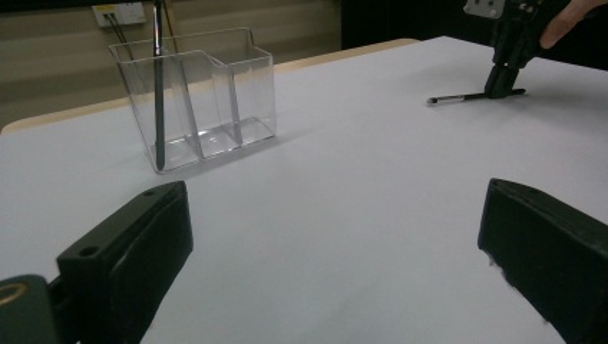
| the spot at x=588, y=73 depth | 485 mm |
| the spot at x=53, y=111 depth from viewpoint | 1248 mm |
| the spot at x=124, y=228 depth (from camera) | 63 mm |
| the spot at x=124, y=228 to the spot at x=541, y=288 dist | 96 mm |
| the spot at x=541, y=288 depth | 74 mm |
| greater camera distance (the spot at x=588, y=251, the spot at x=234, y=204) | the spot at x=234, y=204 |
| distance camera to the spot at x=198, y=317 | 176 mm |
